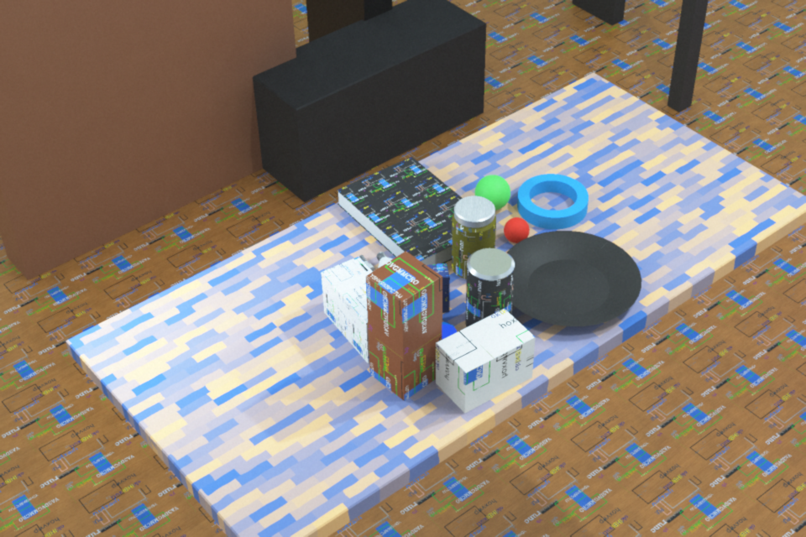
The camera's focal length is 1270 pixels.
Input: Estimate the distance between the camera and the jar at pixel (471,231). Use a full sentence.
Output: Relative to the camera, the jar at pixel (471,231) sits at a depth of 1.84 m.
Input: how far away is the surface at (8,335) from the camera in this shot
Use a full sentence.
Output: Relative to the camera, the surface at (8,335) sits at a depth of 3.17 m.
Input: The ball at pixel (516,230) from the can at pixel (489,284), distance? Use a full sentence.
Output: The Euclidean distance from the ball at pixel (516,230) to the can at pixel (489,284) measures 0.23 m.
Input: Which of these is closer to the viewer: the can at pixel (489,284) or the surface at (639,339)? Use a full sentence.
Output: Between the can at pixel (489,284) and the surface at (639,339), the lens is nearest to the can at pixel (489,284).
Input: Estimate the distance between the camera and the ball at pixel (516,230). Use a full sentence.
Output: Looking through the camera, the ball at pixel (516,230) is about 1.94 m away.
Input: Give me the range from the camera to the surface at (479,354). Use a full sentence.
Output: The estimated depth of the surface at (479,354) from the camera is 1.68 m.
